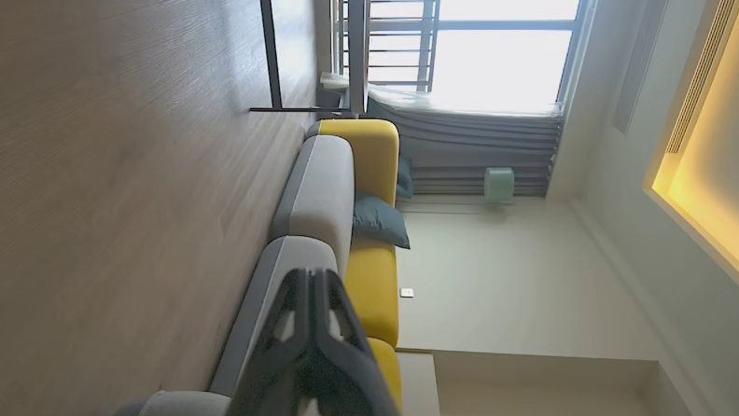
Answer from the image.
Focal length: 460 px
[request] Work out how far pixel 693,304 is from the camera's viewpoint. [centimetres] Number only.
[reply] 255.7
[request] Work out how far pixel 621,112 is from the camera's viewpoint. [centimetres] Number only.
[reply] 337.4
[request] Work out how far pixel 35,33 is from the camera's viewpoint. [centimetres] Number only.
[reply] 62.1
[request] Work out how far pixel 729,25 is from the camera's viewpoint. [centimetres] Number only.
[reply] 240.4
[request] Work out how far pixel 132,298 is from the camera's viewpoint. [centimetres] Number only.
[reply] 89.1
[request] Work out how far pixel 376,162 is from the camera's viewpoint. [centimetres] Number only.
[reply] 297.1
